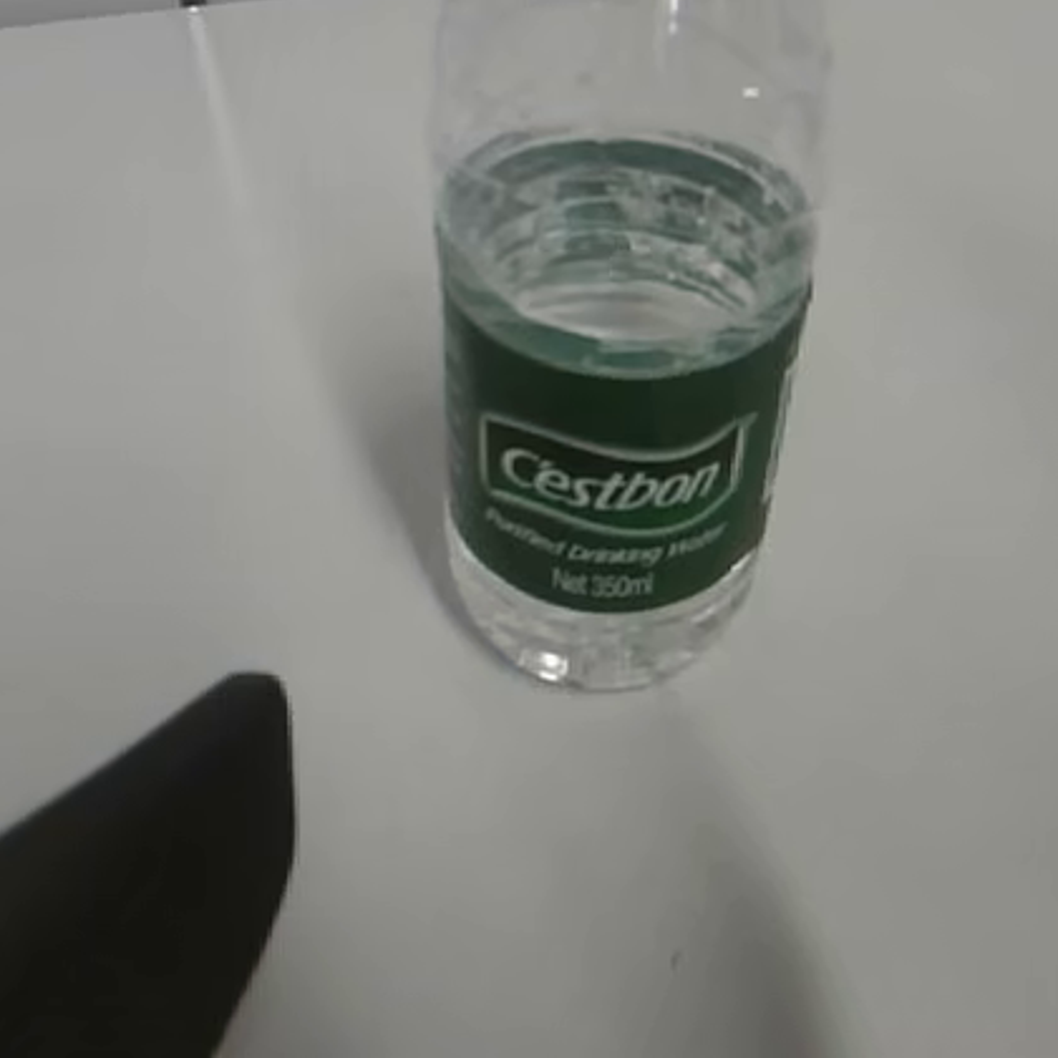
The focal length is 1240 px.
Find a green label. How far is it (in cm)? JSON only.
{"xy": [603, 492], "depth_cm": 18.4}
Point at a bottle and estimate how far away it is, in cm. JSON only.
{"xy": [625, 182], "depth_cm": 18.7}
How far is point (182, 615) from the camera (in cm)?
23.3
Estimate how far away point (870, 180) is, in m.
0.37
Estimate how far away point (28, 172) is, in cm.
34.3
